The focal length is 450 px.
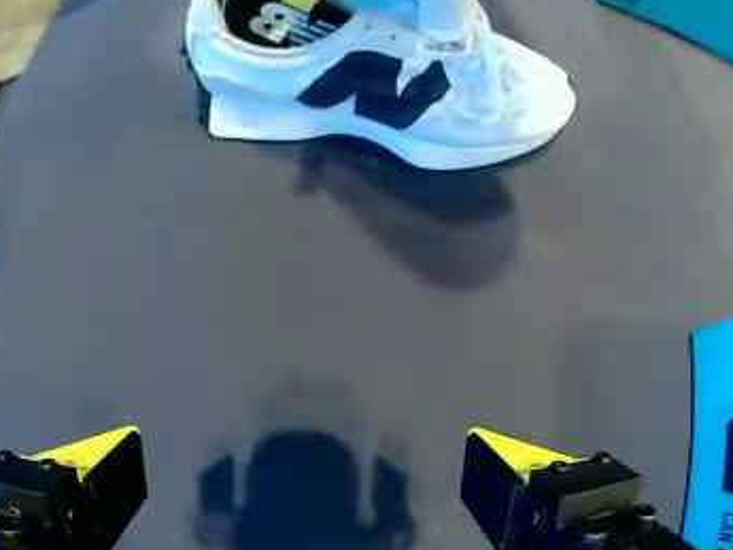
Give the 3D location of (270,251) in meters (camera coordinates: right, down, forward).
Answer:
(-0.064, -0.016, 0.293)

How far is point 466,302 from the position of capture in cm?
29.7

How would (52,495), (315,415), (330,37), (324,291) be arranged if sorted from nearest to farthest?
(52,495) < (330,37) < (315,415) < (324,291)

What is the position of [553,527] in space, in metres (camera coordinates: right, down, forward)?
(0.036, 0.046, 0.069)

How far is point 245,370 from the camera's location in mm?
269

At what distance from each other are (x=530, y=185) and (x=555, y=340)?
0.120 metres

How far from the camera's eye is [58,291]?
0.876 ft

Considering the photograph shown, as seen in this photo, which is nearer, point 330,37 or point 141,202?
point 330,37

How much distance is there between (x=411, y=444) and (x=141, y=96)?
0.343 metres

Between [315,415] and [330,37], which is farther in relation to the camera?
[315,415]

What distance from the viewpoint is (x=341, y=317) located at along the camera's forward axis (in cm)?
28.5

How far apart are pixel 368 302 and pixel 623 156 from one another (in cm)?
27.8

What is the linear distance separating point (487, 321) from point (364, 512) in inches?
5.82

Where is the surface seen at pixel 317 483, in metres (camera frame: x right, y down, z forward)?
(-0.027, 0.128, 0.253)

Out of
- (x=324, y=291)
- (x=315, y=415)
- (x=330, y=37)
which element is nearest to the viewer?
(x=330, y=37)

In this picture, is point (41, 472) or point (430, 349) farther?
point (430, 349)

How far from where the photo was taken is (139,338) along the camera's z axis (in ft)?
0.871

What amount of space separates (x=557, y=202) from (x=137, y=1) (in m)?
0.453

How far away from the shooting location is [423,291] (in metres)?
0.296

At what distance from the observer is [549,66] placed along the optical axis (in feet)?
0.991

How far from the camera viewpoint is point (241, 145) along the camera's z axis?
0.316m

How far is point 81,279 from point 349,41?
0.795 ft

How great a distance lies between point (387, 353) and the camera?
282 millimetres
